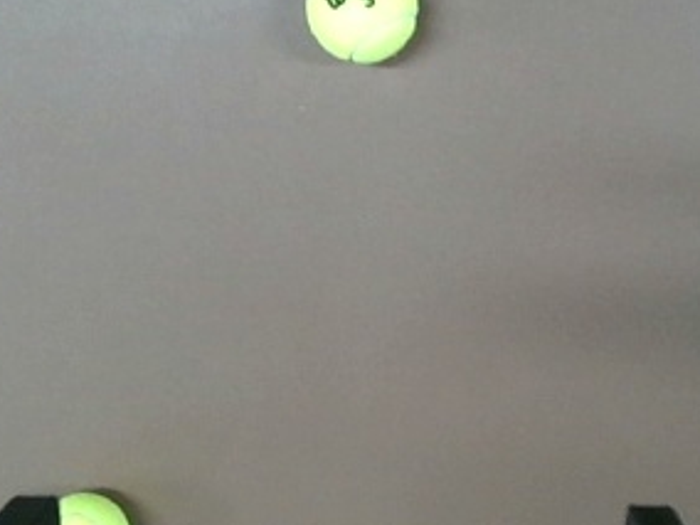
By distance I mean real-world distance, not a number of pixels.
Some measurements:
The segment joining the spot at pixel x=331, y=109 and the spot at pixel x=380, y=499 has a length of 28.0 cm.
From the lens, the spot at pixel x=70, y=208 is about 67.0 cm away.
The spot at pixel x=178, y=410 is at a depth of 69.7 cm.
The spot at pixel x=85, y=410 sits 70.4 cm from the camera.
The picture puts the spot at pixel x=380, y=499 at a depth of 69.6 cm.
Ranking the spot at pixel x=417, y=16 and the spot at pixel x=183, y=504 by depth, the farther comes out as the spot at pixel x=183, y=504.
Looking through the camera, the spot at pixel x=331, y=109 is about 63.5 cm away.
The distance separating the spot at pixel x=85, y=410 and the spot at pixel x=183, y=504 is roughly 9.8 cm.
